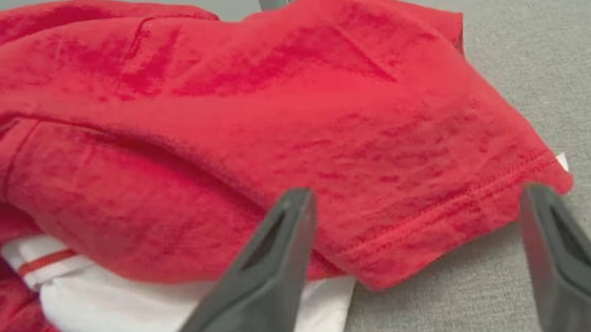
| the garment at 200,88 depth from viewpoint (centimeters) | 20.8 |
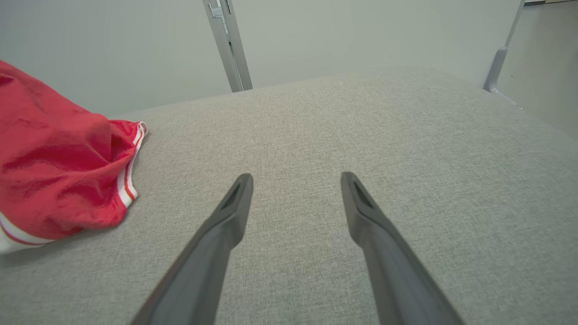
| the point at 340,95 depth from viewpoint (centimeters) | 33.2 |
